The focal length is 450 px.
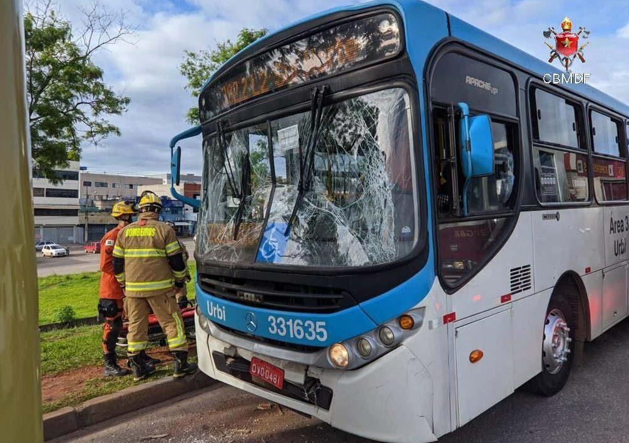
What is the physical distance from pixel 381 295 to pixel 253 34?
299 inches

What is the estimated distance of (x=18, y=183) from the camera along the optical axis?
39.8 inches

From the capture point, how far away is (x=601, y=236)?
16.4 feet

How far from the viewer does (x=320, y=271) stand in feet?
9.36

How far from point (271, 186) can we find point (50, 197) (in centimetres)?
7674

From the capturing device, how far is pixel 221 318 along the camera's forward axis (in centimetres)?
350

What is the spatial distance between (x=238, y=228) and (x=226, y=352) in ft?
3.21

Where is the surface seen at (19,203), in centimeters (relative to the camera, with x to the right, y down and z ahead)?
(-66, -4, 101)

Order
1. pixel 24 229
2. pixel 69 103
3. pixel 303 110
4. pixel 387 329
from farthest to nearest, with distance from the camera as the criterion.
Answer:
1. pixel 69 103
2. pixel 303 110
3. pixel 387 329
4. pixel 24 229

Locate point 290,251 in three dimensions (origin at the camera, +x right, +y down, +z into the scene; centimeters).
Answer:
(-17, 21, 310)

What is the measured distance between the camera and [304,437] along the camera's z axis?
364cm

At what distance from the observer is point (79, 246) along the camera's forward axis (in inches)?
2499

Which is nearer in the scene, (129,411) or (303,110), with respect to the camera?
(303,110)

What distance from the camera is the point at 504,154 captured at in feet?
11.8

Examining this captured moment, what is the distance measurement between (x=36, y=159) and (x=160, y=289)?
506 centimetres

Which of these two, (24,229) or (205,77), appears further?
(205,77)

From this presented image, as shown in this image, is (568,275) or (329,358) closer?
(329,358)

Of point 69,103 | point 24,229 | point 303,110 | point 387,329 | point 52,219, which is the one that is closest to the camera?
point 24,229

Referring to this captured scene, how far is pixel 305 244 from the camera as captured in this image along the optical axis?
3061 millimetres

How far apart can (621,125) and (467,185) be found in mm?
4204

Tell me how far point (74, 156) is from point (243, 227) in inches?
262

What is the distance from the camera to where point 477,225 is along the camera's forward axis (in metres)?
3.24

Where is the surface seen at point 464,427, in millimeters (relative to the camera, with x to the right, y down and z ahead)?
(1243, 1706, 3721)
